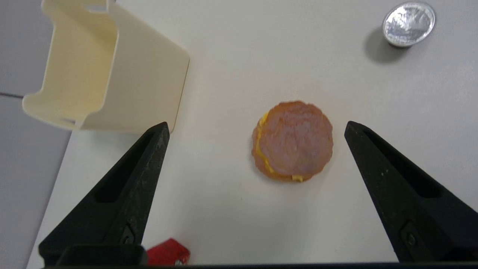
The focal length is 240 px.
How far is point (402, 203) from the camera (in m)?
0.080
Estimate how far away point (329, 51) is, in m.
0.244
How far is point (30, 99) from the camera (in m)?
0.234
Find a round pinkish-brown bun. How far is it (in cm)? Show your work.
Pixel: (293, 141)
Endpoints: (292, 101), (292, 182)
Apparent size = 182 - 101 = 81 px
Real size ≈ 7.0 cm
Distance from the camera = focal length × real size / apparent size = 240 × 7.0 / 81 = 20.7 cm
